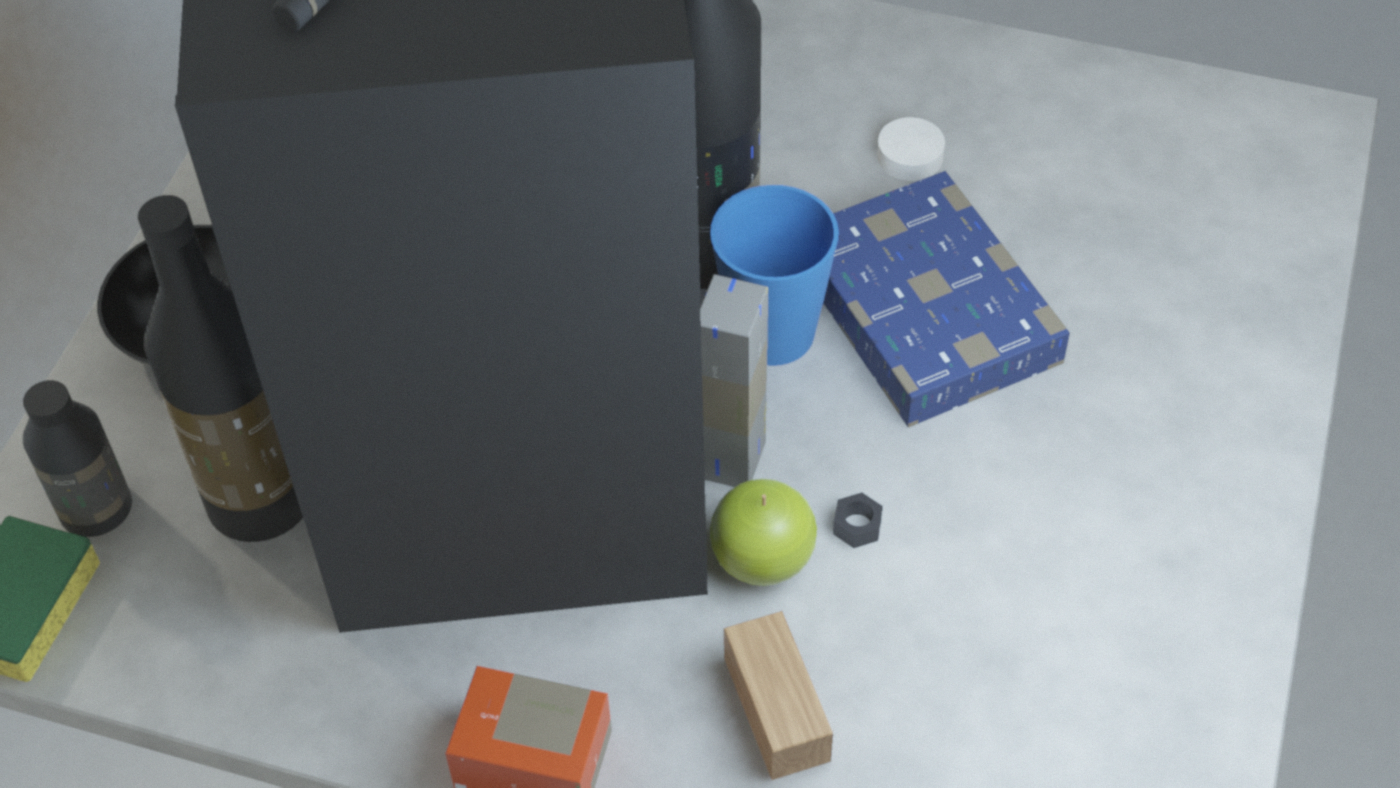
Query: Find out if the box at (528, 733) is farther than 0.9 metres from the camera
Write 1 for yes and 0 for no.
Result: 1
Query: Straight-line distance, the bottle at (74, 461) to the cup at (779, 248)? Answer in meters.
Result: Best guess: 0.5 metres.
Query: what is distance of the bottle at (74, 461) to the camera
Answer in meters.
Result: The depth is 1.4 metres.
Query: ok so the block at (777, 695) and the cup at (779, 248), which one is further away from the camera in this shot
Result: The cup sits farther back.
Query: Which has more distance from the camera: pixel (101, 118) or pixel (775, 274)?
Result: It's pixel (101, 118).
